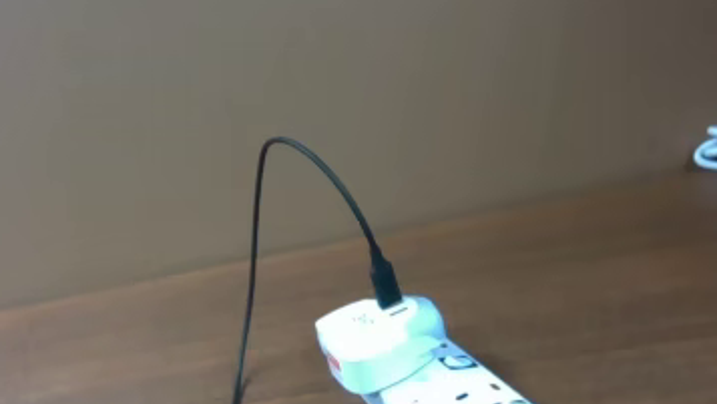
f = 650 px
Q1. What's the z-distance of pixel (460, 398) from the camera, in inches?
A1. 13.7 in from the camera.

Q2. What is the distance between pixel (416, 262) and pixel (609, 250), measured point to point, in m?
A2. ~0.154 m

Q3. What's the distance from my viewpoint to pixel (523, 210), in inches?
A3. Maybe 24.6 in.

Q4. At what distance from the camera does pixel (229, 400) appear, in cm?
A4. Roughly 43.2 cm.

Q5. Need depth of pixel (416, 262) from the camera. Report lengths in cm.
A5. About 56.7 cm.

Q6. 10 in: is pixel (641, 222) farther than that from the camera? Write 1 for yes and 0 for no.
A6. 1

